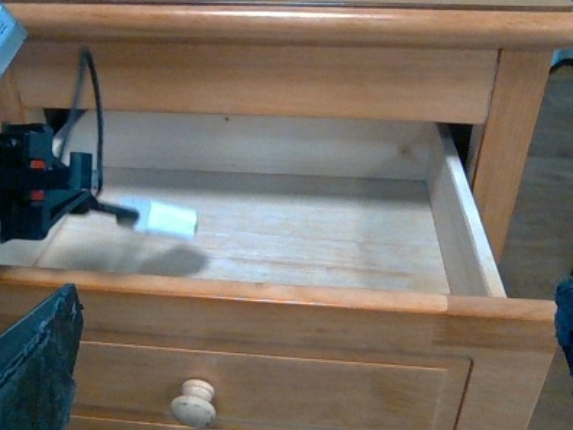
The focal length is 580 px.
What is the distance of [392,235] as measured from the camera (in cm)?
49.7

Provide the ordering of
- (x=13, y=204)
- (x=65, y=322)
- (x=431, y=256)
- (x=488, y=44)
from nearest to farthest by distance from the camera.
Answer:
(x=65, y=322), (x=13, y=204), (x=488, y=44), (x=431, y=256)

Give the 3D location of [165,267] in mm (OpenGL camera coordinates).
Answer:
(-98, -42, -466)

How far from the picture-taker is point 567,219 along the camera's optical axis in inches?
39.64

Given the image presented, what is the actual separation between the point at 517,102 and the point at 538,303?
0.19 meters

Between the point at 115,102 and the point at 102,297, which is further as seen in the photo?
the point at 115,102

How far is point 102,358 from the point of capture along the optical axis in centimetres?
32.6

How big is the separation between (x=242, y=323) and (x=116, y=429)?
132 millimetres

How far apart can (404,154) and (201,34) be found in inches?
9.28

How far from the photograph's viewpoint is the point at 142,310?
30.0 cm

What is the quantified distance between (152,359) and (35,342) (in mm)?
250

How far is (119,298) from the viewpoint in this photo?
0.30 m

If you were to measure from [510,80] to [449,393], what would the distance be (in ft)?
0.74

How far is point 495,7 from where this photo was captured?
15.13 inches

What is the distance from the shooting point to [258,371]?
320 mm

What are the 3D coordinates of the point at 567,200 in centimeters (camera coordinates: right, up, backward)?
(50.5, 2.7, -105.4)

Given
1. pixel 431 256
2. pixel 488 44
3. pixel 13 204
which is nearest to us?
pixel 13 204

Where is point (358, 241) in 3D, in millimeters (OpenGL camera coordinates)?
(60, -21, -492)

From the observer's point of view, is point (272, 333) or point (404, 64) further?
point (404, 64)

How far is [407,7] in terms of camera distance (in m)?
0.39

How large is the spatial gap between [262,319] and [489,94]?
248 mm

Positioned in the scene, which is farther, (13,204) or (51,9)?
(51,9)

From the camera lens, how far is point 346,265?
0.47 meters
